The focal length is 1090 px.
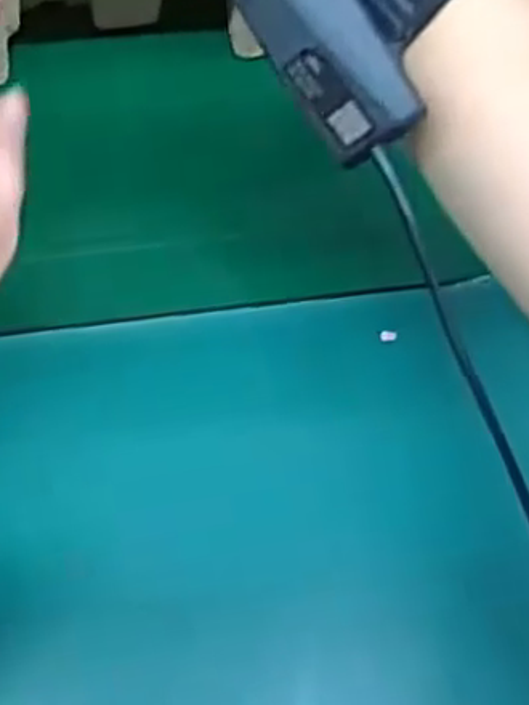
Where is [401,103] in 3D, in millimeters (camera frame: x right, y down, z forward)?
(40, -74, 322)

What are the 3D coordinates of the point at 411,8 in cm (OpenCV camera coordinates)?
(4.5, -10.7, 33.8)

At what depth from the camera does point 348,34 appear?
31.8cm

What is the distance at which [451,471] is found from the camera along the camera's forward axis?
1.506 ft

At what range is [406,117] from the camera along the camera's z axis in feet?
1.06

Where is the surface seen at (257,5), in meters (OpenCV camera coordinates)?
(-0.002, -0.102, 0.320)

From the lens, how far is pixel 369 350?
1.542 ft

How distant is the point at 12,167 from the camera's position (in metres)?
0.33

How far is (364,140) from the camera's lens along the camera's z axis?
328 mm

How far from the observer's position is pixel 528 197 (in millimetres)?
320

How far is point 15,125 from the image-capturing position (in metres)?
0.34

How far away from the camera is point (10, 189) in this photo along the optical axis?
0.32 meters
